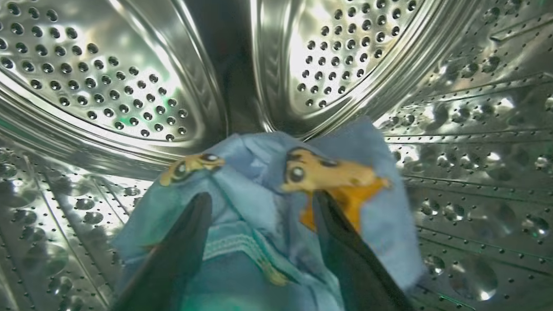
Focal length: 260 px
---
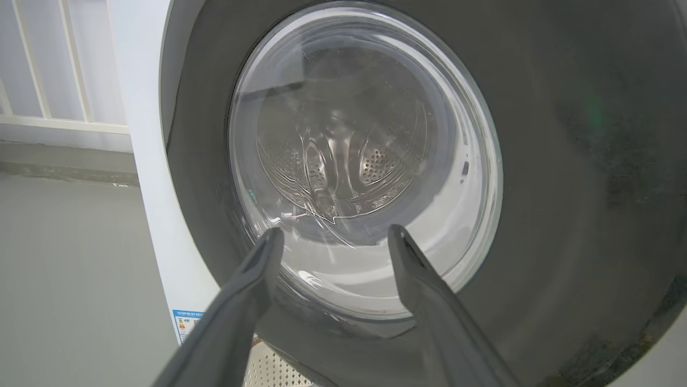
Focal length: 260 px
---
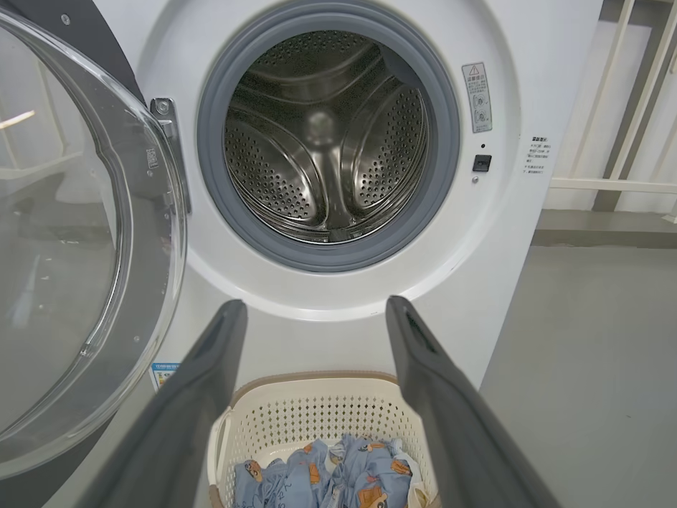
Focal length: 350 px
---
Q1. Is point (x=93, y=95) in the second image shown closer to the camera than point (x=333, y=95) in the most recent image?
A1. No.

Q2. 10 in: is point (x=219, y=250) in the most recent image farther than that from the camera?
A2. Yes.

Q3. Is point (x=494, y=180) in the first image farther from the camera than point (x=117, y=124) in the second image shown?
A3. No.

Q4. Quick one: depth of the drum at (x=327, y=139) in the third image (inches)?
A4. 18.2 in.

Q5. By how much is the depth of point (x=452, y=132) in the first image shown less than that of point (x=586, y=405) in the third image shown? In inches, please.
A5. 18.0 in.

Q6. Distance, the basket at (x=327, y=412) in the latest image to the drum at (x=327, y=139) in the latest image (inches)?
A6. 16.6 in.

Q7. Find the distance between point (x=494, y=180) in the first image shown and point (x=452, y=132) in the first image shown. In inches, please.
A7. 2.2 in.

